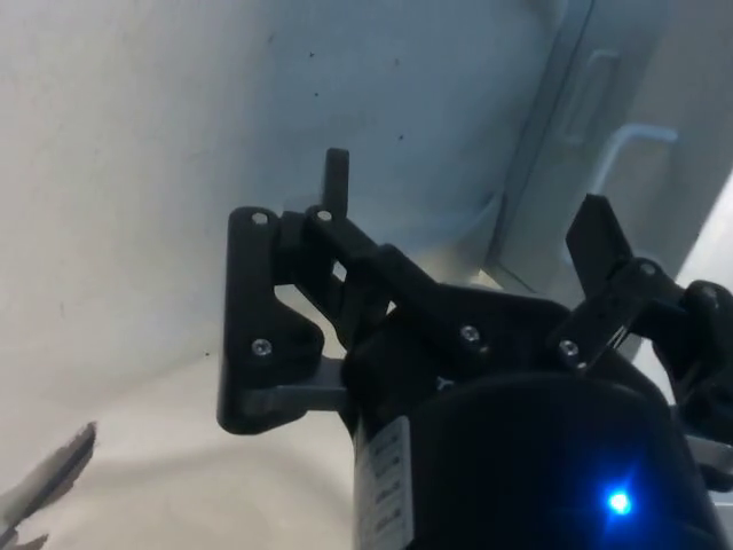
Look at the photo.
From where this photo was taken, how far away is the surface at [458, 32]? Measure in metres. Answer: 0.48
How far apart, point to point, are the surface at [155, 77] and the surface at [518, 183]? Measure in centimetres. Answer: 31
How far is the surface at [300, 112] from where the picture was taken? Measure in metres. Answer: 0.45
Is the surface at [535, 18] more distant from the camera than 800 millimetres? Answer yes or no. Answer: no
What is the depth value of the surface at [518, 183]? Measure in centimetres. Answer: 58
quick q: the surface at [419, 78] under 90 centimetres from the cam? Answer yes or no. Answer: yes
